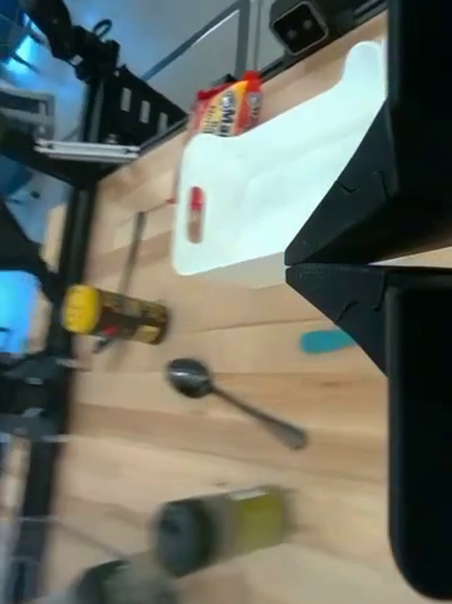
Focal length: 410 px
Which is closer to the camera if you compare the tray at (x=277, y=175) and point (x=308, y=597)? point (x=308, y=597)
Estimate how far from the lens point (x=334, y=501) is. approx. 30 cm
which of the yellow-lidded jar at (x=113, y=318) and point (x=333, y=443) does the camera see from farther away the yellow-lidded jar at (x=113, y=318)
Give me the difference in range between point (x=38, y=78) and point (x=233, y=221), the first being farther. approx. 275 cm
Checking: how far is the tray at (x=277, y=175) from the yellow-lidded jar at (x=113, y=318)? approx. 22 cm
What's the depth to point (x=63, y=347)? approx. 62 cm
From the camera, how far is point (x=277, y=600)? approx. 32 cm
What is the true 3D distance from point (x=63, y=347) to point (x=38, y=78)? approx. 335 cm
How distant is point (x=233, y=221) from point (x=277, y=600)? approx. 33 cm
